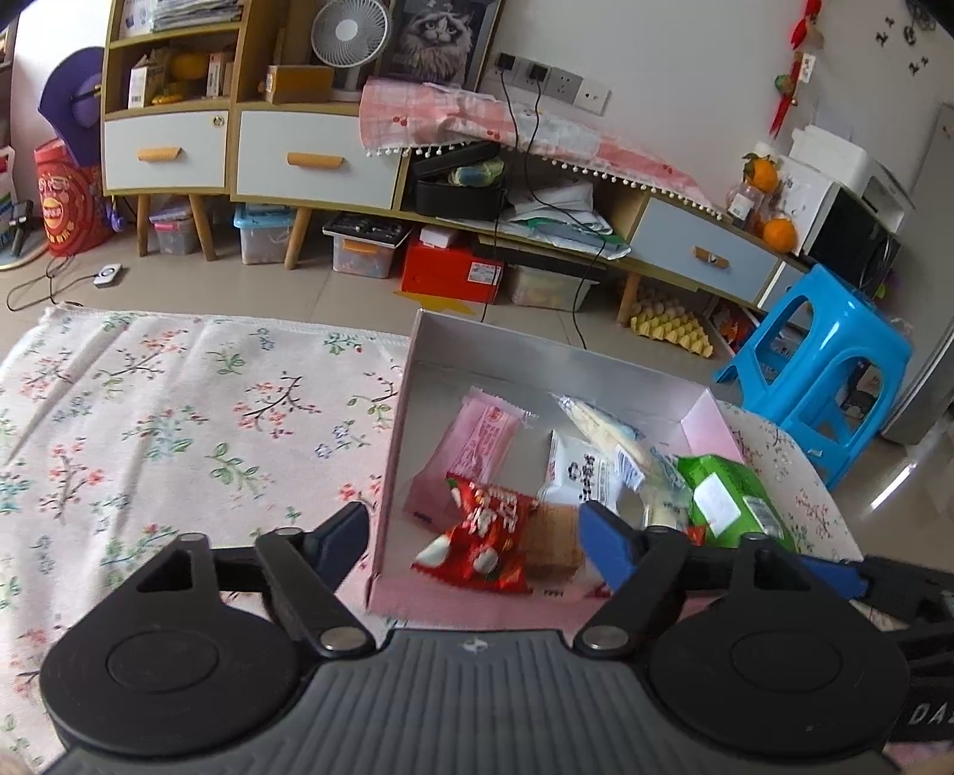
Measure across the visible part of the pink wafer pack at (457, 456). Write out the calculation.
Real span ≈ 3.5 cm
Opposite edges: (438, 444), (493, 479)
Span in the image = sqrt((493 - 438)^2 + (479 - 444)^2) = 65 px
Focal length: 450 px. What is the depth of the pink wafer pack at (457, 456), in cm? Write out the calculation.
Distance from the camera = focal length * real span / span in the image = 450 * 3.5 / 65 = 24.2 cm
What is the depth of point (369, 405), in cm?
28.4
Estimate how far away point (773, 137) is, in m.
0.931
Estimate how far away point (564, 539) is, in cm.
21.8
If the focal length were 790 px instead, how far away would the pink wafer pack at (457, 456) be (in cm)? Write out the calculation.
Distance from the camera = focal length * real span / span in the image = 790 * 3.5 / 65 = 42.5 cm
